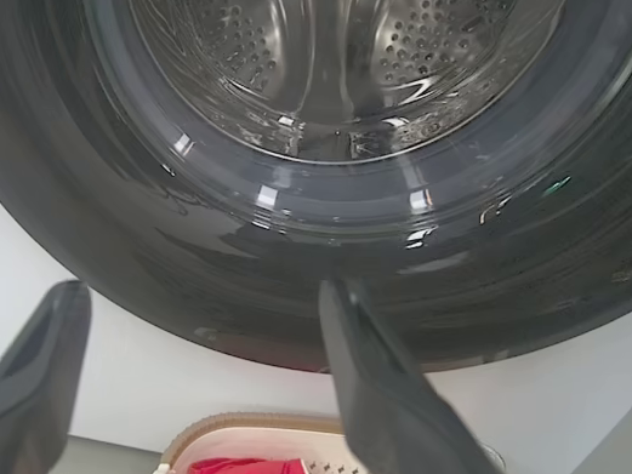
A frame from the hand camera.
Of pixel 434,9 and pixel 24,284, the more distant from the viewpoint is pixel 24,284.
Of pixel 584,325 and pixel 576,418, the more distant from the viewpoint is pixel 576,418.
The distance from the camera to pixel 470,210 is 40.5 cm.
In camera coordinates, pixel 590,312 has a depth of 39.8 cm.
